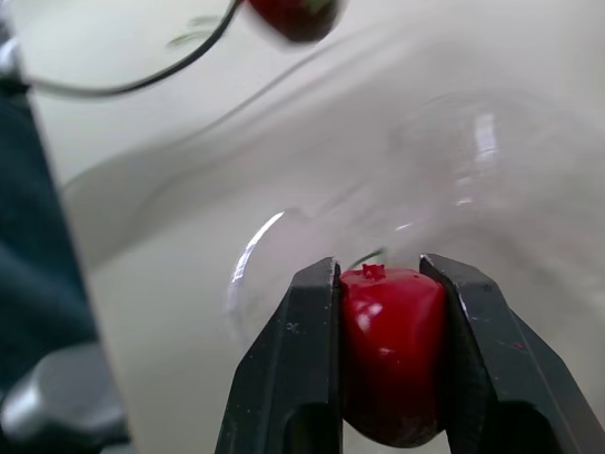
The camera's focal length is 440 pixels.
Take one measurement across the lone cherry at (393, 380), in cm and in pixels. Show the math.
True size ≈ 3.1 cm
Edges: (393, 269), (393, 446)
Apparent size = 446 − 269 = 177 px
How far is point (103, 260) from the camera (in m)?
0.285
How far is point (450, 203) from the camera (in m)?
0.242
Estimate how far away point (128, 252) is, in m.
0.284
